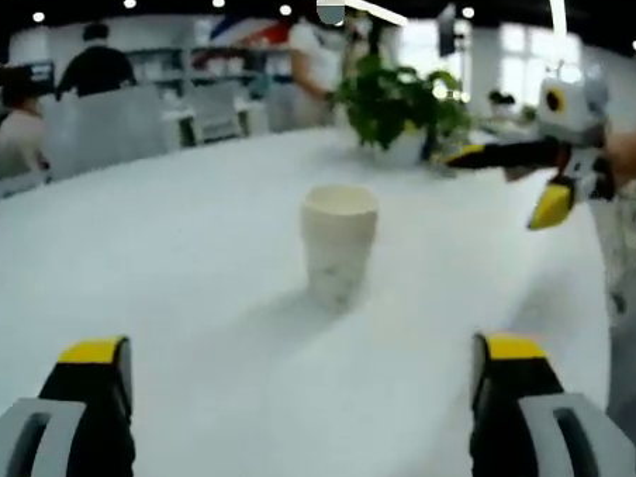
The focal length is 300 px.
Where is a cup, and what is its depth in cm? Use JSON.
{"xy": [339, 214], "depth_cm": 23.7}
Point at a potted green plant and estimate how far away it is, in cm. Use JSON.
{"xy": [398, 109], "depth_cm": 66.4}
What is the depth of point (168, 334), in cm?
25.5
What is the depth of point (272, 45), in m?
5.21
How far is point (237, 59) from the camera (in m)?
4.96
